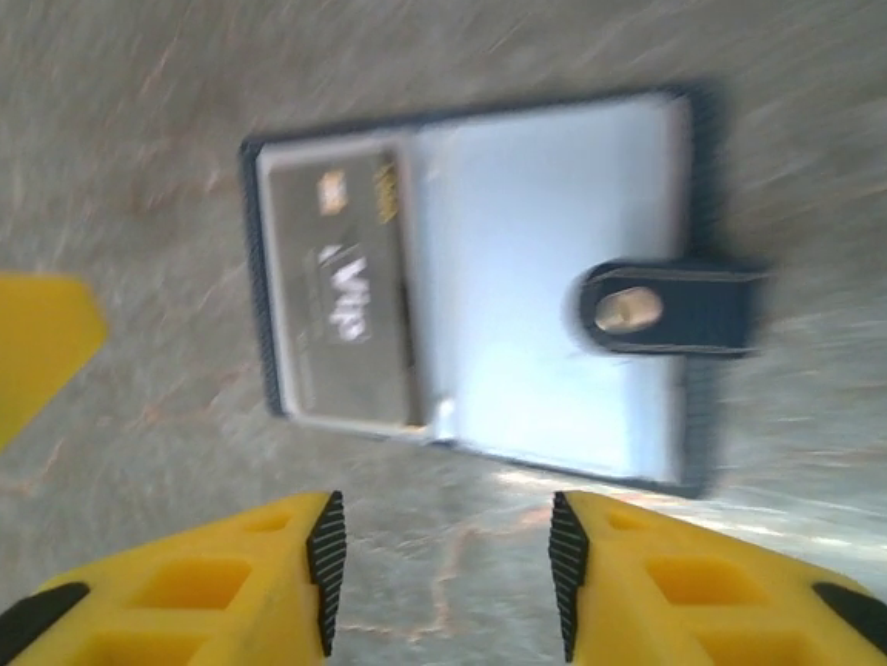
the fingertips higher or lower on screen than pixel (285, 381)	lower
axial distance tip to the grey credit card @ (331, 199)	116 millimeters
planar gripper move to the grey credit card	left: 36 millimeters and up: 15 millimeters
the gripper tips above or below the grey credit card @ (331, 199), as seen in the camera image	below
